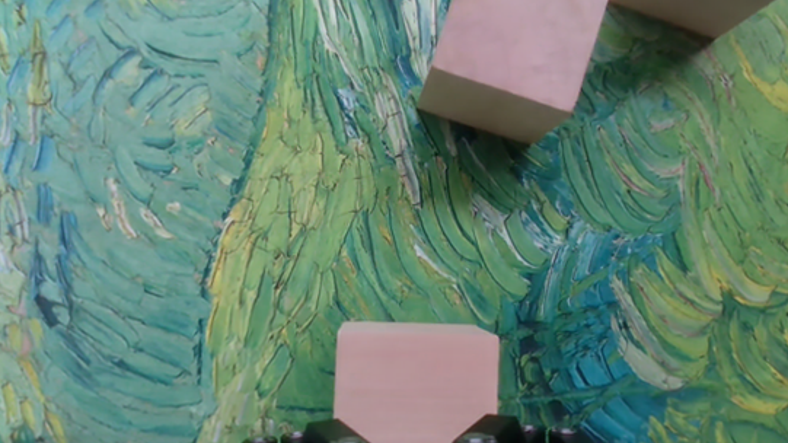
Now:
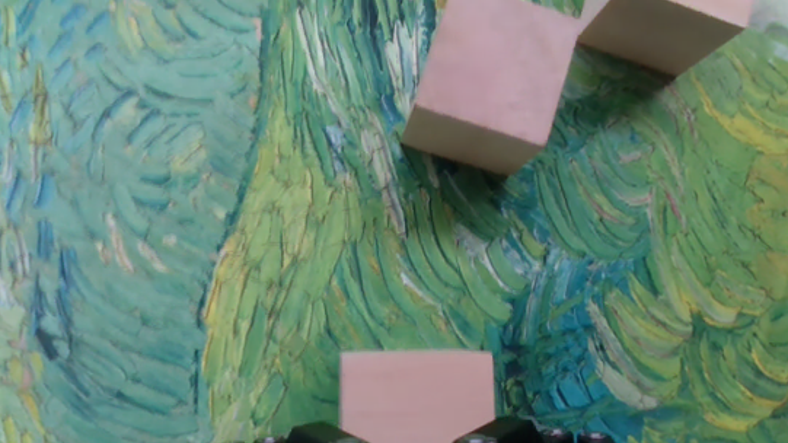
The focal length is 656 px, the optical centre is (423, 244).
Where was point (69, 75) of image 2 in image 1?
[68, 32]
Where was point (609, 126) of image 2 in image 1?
[641, 91]
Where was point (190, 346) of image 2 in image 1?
[194, 315]
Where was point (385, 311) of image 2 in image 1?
[397, 283]
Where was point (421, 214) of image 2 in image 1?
[437, 184]
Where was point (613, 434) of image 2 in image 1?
[634, 415]
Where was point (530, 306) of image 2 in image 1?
[550, 282]
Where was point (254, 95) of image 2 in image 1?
[261, 55]
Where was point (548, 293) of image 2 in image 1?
[570, 268]
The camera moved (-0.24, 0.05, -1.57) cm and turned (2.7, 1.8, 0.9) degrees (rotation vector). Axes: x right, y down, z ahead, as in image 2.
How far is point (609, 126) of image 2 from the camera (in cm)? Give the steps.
Match in image 1: (641, 91)
Lens distortion: small
With the camera's turn undone = (641, 91) rotated by (-2.7, -1.8, -0.9) degrees = (614, 121)
Disparity in x = 614 - 609 = 5 px, too small to triangulate
Depth ≈ 34.4 cm
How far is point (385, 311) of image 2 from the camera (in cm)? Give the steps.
Match in image 1: (397, 283)
Lens distortion: small
With the camera's turn undone = (397, 283) rotated by (-2.7, -1.8, -0.9) degrees = (377, 315)
Disparity in x = 377 - 385 = -8 px, too small to triangulate
Depth ≈ 31.6 cm
